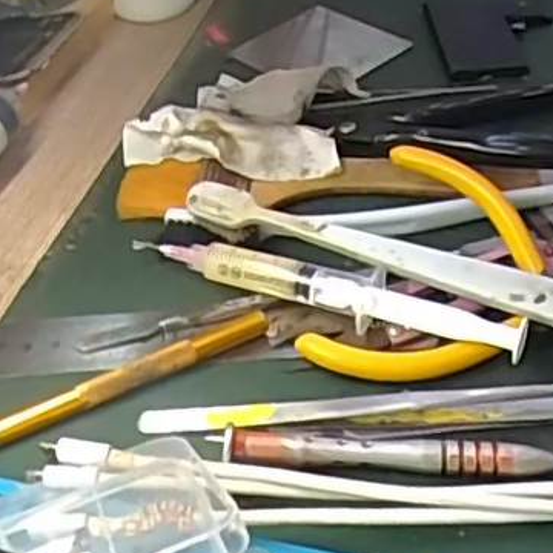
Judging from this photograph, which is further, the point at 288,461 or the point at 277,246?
the point at 277,246

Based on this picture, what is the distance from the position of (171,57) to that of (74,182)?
10.6 centimetres

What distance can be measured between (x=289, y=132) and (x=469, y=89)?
0.287ft

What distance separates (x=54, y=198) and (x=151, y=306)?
0.086 m

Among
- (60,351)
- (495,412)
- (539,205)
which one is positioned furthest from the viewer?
(539,205)

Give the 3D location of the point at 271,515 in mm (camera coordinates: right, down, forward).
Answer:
(-2, 65, 238)

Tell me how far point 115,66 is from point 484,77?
186 millimetres

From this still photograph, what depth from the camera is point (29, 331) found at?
304 millimetres

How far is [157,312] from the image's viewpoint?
12.07 inches

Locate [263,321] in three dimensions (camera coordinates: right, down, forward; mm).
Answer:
(-5, 15, 294)

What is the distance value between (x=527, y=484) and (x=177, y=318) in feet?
0.407

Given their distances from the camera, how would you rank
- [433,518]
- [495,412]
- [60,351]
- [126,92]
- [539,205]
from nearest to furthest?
[433,518] < [495,412] < [60,351] < [539,205] < [126,92]

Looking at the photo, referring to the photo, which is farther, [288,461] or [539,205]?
[539,205]

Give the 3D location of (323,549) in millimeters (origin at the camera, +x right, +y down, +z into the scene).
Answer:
(12, 74, 238)

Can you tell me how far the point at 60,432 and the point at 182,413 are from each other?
1.51 inches

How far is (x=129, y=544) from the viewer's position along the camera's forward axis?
0.758 ft

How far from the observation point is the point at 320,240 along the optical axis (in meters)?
0.304

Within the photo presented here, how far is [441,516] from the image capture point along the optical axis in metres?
0.240

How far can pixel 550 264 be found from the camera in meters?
0.307

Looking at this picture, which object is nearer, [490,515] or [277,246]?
[490,515]

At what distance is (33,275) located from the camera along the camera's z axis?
1.070ft

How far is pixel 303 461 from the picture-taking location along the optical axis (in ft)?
0.839

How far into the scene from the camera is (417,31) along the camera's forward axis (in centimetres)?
44.0
